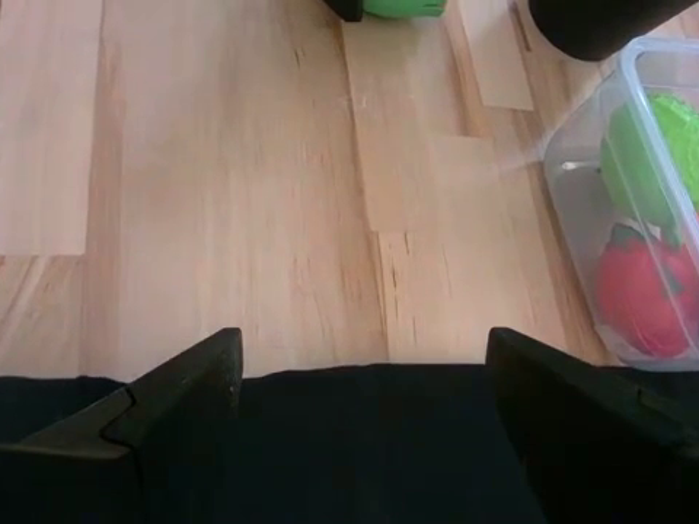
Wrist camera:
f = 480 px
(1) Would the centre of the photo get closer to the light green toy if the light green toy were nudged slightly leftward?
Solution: yes
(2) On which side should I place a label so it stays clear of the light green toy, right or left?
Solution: left
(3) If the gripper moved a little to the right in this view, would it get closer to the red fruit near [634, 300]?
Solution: yes
